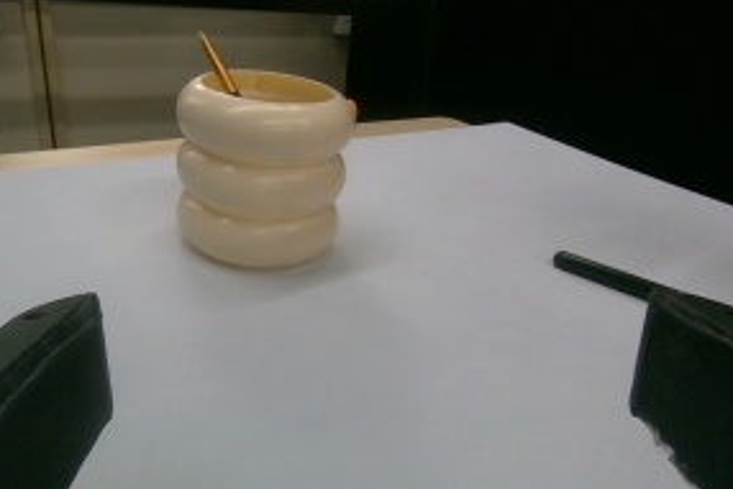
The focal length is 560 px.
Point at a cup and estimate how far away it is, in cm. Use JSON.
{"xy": [260, 165], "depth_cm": 29.7}
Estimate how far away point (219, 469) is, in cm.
20.8
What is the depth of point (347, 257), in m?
0.362
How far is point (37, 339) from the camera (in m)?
0.070
